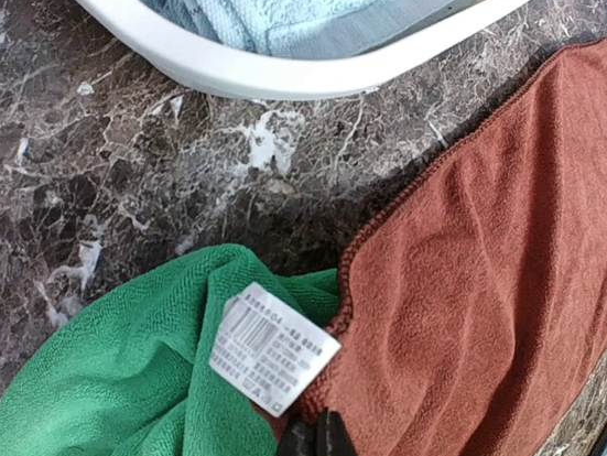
If I'm looking through this camera, how far away is the spot at x=281, y=380? Roughly is fine. That's 0.08 m.
With the spot at x=282, y=29 as zero, what's the depth of the spot at x=13, y=83? Roughly is fine. Roughly 0.02 m farther from the camera.
For the log: distance between the spot at x=439, y=195 and the spot at x=248, y=39? Roughly is fine. It comes to 0.13 m.
Compared with the spot at x=107, y=291, is the spot at x=439, y=195 farther from the camera? Yes
How much is the distance from the spot at x=281, y=380 to the spot at x=107, y=291? Roughly is fine. Best guess: 0.09 m.
How far away does the spot at x=248, y=39 sit from the point where this was shot? Roughly is fine. Estimated at 0.10 m.
